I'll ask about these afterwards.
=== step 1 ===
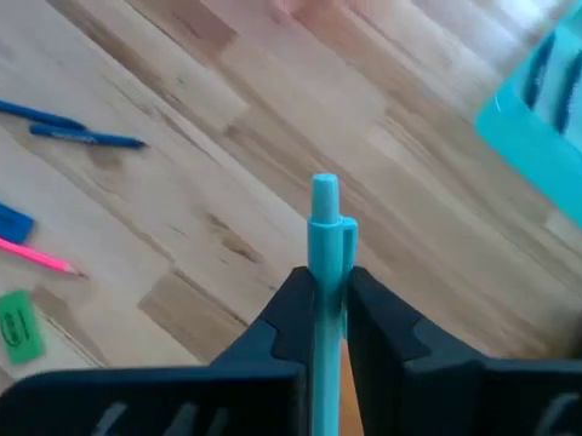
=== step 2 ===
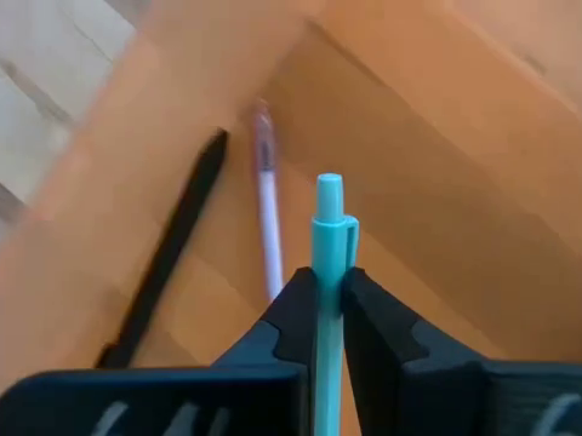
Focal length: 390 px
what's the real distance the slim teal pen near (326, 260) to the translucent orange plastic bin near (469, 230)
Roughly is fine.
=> 7 cm
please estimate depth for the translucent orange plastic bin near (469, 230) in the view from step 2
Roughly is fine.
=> Roughly 14 cm from the viewpoint.
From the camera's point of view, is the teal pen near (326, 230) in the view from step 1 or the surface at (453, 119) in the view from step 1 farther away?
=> I'd go with the surface at (453, 119) in the view from step 1.
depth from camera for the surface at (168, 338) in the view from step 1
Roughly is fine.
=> Roughly 29 cm.
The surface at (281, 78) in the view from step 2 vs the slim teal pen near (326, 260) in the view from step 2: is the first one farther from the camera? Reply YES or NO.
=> YES
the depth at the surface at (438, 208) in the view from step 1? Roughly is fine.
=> Its depth is about 33 cm.
